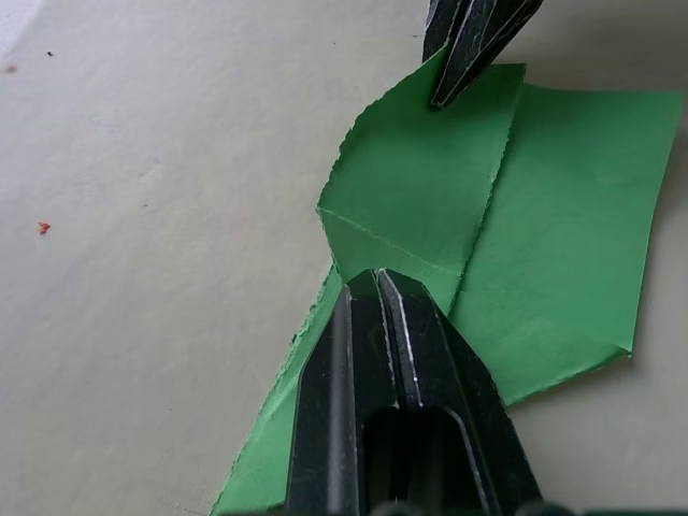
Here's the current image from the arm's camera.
depth from camera for point [444, 266]
Report lengths in centimeters. ~10.9cm
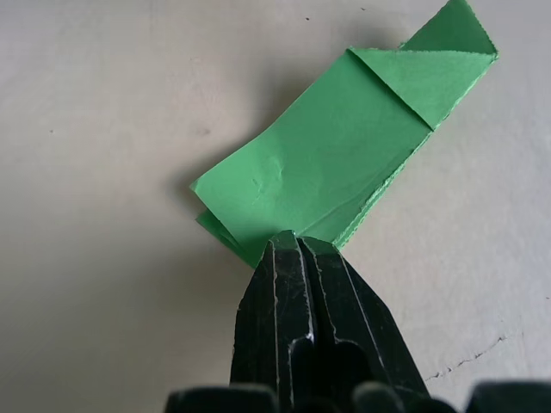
depth from camera for point [345, 23]
Report lengths in centimeters. ~15.2cm
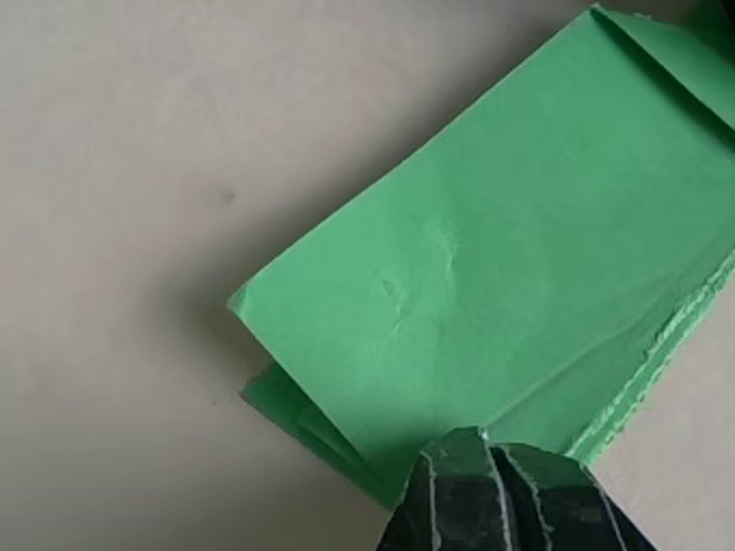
depth from camera for point [288, 163]
Report lengths in centimeters. ~12.5cm
